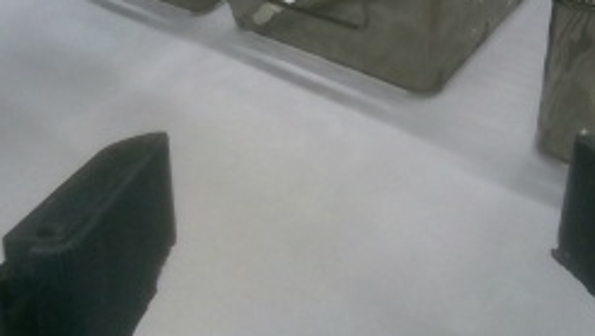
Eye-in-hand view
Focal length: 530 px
> what is distance of the spot at pixel 163,151 to the camera
Round it.
about 9 centimetres
> Is the spot at pixel 226,90 located more distant from the camera compared to the spot at pixel 581,129? Yes or no?
yes
> How far back from the lens is the spot at pixel 122,129? Round it.
about 29 centimetres
> Find the depth of the spot at pixel 441,153. Round it.
about 23 centimetres
> depth from camera for the spot at pixel 455,90
Round it.
about 26 centimetres
> What is the distance between the camera and the spot at pixel 81,22? Round it.
about 38 centimetres
